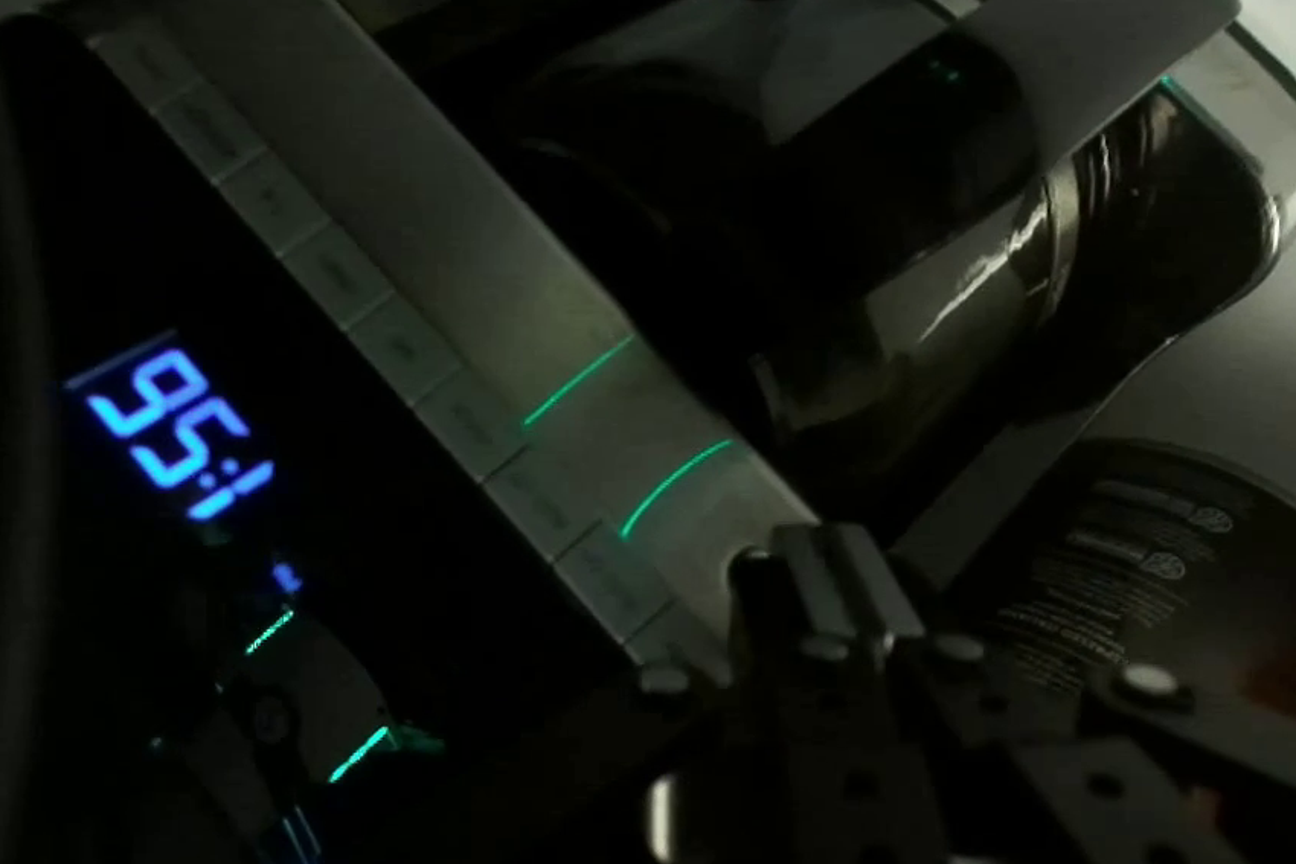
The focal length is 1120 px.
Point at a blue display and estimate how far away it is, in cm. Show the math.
Position in the image: (166, 387)
Edges: (120, 360), (238, 499)
Apparent span = √((238 - 120)² + (499 - 360)²) = 182 px
Actual span ≈ 2.7 cm
Depth = focal length · actual span / apparent span = 1120 · 2.7 / 182 = 16.6 cm
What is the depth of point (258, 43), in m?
0.193
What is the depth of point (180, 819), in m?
0.148
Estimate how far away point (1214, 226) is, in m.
0.298
